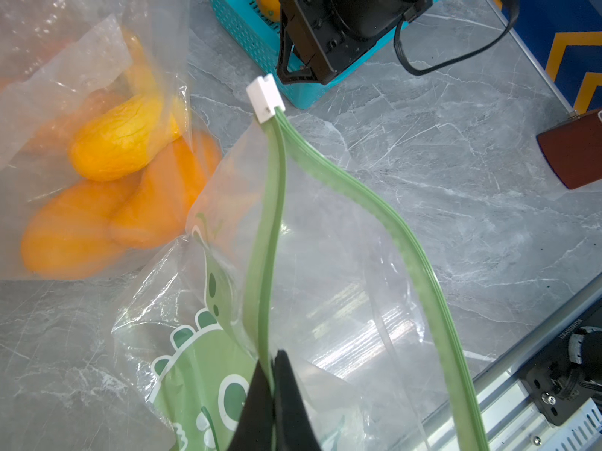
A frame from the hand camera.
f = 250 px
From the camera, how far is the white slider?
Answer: Around 11.2 centimetres.
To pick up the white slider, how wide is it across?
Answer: Around 1.3 centimetres.
